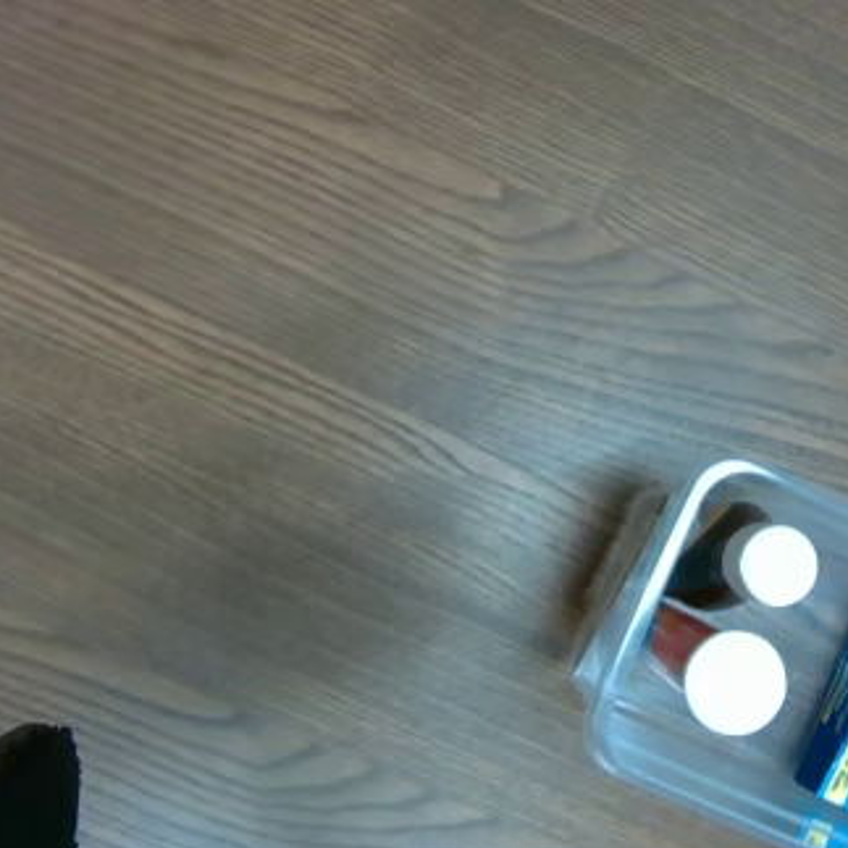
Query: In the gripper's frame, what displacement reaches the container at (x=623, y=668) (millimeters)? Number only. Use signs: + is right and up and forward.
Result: [54, -135, 186]
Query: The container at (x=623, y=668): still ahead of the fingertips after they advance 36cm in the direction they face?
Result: Nope.
